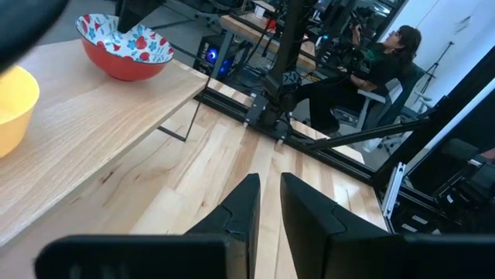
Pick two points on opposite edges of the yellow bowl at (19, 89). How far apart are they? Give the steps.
True span ≈ 6.3 cm
Edges: (19, 67), (19, 142)
Apparent span = 142 - 67 = 75 px
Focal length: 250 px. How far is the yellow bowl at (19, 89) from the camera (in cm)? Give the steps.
Distance = focal length * true span / apparent span = 250 * 6.3 / 75 = 21.0 cm
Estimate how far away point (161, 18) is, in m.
3.791
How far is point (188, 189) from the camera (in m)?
0.443
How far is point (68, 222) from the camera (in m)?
0.318
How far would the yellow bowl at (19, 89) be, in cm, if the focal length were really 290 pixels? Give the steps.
Distance = focal length * true span / apparent span = 290 * 6.3 / 75 = 24.4 cm
